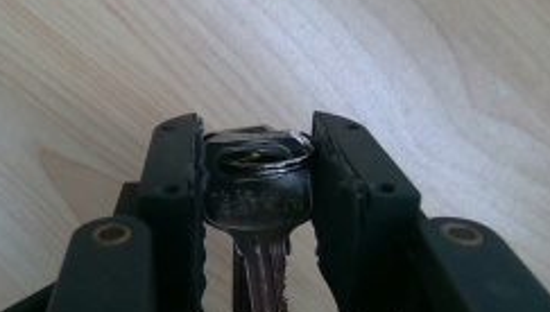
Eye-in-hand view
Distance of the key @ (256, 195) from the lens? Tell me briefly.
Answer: From the lens, the key @ (256, 195) is about 96 millimeters away.
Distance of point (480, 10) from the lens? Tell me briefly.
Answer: From the lens, point (480, 10) is about 186 millimeters away.
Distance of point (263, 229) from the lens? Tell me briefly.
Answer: From the lens, point (263, 229) is about 97 millimeters away.
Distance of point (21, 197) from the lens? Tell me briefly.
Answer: From the lens, point (21, 197) is about 171 millimeters away.
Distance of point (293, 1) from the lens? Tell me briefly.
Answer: From the lens, point (293, 1) is about 178 millimeters away.
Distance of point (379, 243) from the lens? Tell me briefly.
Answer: From the lens, point (379, 243) is about 80 millimeters away.
